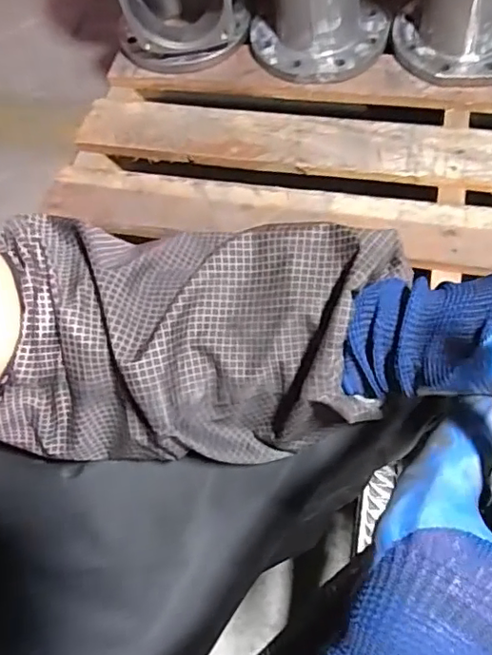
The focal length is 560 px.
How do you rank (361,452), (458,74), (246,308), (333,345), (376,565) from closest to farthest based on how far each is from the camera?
(376,565) < (333,345) < (246,308) < (361,452) < (458,74)

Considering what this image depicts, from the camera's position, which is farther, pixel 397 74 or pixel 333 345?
pixel 397 74

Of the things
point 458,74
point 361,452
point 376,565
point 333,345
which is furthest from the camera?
point 458,74

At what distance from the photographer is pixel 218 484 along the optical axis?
0.332m

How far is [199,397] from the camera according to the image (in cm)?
29.0

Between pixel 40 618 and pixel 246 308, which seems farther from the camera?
pixel 40 618

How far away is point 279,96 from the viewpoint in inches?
35.13

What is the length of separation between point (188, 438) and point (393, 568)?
0.120m

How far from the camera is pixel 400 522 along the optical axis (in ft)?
0.651

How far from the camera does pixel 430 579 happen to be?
18.4cm

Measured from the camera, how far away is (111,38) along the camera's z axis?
3.894 ft

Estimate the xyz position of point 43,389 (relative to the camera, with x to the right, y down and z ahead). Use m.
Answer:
(-0.099, 0.032, 0.300)

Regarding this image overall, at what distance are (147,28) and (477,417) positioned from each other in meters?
0.887

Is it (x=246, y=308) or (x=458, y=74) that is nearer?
(x=246, y=308)

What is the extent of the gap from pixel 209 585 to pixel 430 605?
22.3cm

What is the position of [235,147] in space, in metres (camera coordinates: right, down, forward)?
(-0.009, -0.261, 0.837)

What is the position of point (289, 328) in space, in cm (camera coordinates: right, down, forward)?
(2.2, 0.1, 26.3)

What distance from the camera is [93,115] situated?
2.988 ft

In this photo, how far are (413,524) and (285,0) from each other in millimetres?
841

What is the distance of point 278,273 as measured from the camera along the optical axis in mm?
274

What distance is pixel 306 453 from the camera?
1.074ft

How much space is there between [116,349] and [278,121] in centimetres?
67.3

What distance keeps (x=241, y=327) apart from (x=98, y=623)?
21.6 cm
